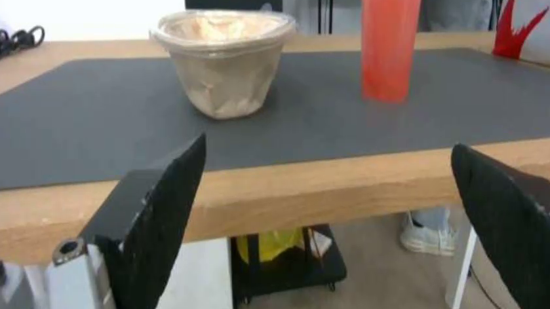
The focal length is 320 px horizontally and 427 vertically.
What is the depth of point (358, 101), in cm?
37.0
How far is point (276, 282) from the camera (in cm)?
112.5
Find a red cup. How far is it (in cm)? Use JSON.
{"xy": [390, 9], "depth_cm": 33.0}
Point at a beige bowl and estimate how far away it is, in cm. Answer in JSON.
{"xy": [223, 68], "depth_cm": 27.2}
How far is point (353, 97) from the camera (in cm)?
38.0
